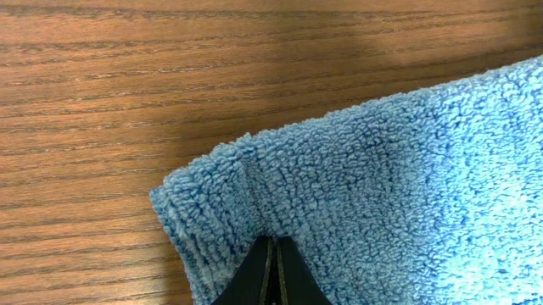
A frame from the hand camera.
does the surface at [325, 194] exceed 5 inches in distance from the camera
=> No
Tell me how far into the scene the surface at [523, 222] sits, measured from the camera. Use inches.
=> Around 3.6 inches
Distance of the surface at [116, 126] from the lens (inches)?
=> Around 3.8 inches
